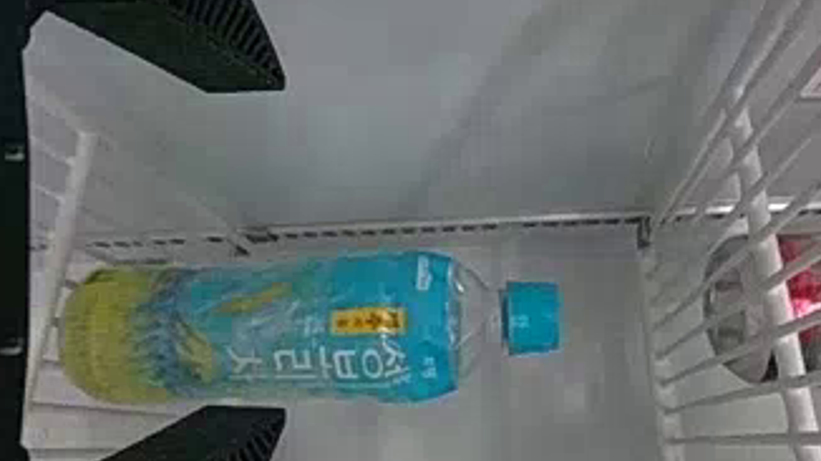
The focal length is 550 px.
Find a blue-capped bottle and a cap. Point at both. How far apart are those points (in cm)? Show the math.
Blue-capped bottle: pixel (376, 328), depth ≈ 21.3 cm
Cap: pixel (532, 298), depth ≈ 23.0 cm
Offset in the image plane ≈ 6.3 cm
Depth offset = 23.0 - 21.3 = 1.7 cm
Straight-line distance = sqrt(offset in the image plane^2 + depth offset^2) = sqrt(6.3^2 + 1.7^2) = 6.5 cm
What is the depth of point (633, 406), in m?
0.370
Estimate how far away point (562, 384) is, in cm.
37.7
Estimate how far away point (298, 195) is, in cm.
33.1
